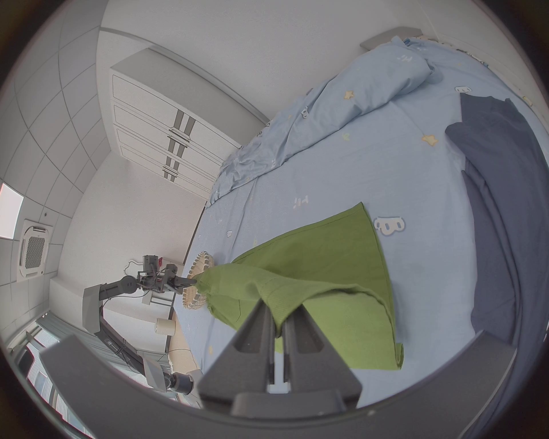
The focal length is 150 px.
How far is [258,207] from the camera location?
55.8cm

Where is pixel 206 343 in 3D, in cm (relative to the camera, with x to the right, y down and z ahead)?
(-26.4, 48.3, 44.3)

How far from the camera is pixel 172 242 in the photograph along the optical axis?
2.76 m

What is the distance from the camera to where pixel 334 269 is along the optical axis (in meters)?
0.24

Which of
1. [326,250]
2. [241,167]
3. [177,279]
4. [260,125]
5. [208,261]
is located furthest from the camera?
[260,125]

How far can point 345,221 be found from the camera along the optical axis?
26.7cm

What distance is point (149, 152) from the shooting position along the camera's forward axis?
4.831ft

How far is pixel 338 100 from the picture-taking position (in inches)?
14.07

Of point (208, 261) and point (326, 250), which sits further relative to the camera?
point (208, 261)

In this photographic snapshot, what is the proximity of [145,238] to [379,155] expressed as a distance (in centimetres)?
362.1

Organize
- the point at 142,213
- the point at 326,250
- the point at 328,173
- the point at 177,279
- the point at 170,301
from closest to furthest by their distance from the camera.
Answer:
the point at 326,250, the point at 328,173, the point at 177,279, the point at 142,213, the point at 170,301

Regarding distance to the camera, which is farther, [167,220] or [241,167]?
[167,220]

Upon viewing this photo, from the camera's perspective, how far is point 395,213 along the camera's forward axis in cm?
20.3

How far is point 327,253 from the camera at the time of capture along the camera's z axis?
0.27 meters

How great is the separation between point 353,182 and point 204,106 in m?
1.39

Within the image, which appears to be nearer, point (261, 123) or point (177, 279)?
point (177, 279)

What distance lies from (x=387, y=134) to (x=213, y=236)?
895 mm

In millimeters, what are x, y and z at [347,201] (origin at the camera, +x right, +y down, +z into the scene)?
(152, -39, 287)

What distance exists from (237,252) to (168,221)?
2858mm

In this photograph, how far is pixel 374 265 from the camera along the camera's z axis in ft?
0.64

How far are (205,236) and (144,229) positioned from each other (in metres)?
2.57

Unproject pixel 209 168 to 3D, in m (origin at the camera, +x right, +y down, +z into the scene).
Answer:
(-0.768, -0.614, 1.632)

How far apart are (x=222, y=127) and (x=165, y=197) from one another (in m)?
2.12
